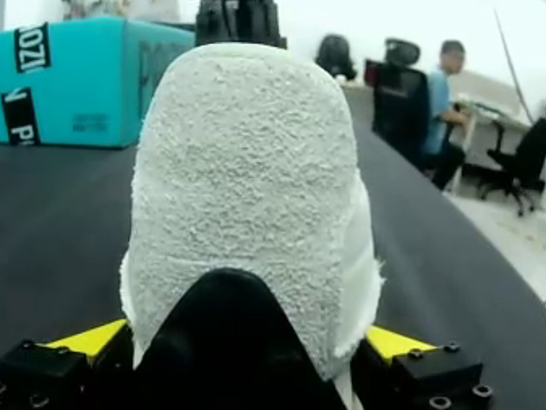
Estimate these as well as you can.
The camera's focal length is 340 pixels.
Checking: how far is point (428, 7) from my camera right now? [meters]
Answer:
~2.70 m
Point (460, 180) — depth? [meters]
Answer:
~3.07 m
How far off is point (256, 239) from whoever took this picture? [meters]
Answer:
~0.08 m
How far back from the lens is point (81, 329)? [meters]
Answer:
~0.13 m
